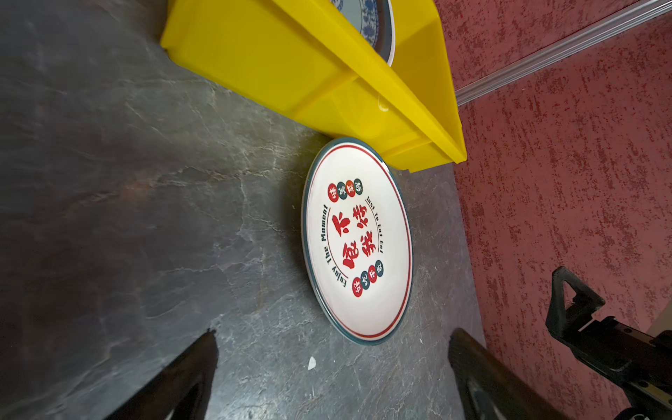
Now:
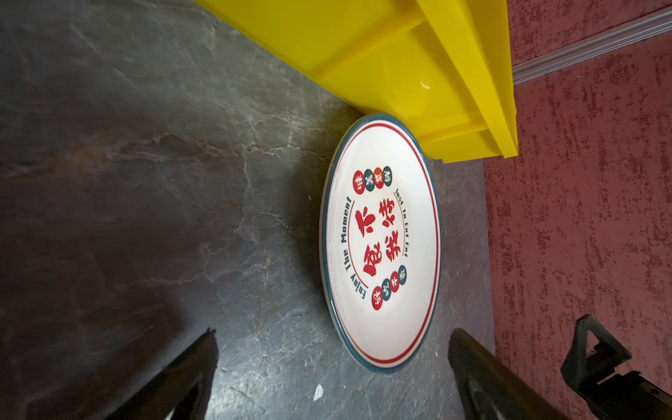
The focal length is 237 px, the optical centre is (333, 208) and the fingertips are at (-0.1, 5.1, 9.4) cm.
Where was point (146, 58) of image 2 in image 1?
[171, 118]
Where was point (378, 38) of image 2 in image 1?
[332, 87]
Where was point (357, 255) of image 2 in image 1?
[336, 251]
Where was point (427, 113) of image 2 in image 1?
[386, 133]
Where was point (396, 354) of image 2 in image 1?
[379, 330]
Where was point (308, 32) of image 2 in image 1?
[282, 87]
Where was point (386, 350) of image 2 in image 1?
[370, 327]
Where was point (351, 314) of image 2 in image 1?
[335, 298]
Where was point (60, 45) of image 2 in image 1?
[120, 116]
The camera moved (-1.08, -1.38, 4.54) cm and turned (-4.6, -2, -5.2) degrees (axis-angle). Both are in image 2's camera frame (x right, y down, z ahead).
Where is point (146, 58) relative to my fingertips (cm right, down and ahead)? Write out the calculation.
Match in image 1: (171, 118)
Lens distortion: small
With the camera's turn undone = (171, 118) rotated by (4.6, 2, 5.2) degrees = (187, 83)
Shift in x = 187 − 146 = 41 px
Pixels from centre = 187 − 333 = -146 px
Depth = (focal length × move right − pixels from centre × move ahead) ÷ shift = (237 × (-1.08) − (-146) × 4.54) ÷ 41 = (-255.96 − (-662.84)) ÷ 41 = 406.88 ÷ 41 = 9.9 cm
Right of the camera ≈ -7.9 cm
Down from the camera ≈ -5.9 cm
Offset = (right, down, depth) − fingertips = (-7.9, -5.9, 9.9) − (-0.1, 5.1, 9.4) = (-7.8, -11.0, 0.5) cm
If I closed now, would that point be between the fingertips? no
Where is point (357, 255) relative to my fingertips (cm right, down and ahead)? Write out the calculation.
Match in image 1: (336, 251)
Lens distortion: small
With the camera's turn undone = (336, 251) rotated by (4.6, 2, 5.2) degrees = (341, 232)
Shift in y = 232 − 255 = -23 px
Pixels from centre = 232 − 208 = 24 px
Depth = (focal length × move down − pixels from centre × move ahead) ÷ shift = (237 × (-1.38) − 24 × 4.54) ÷ (-23) = (-327.06 − 108.96) ÷ (-23) = -436.02 ÷ (-23) = 19.0 cm
Right of the camera ≈ 1.9 cm
Down from the camera ≈ 3.5 cm
Offset = (right, down, depth) − fingertips = (1.9, 3.5, 19.0) − (-0.1, 5.1, 9.4) = (2.0, -1.6, 9.6) cm
If I closed now, would that point be between the fingertips? no
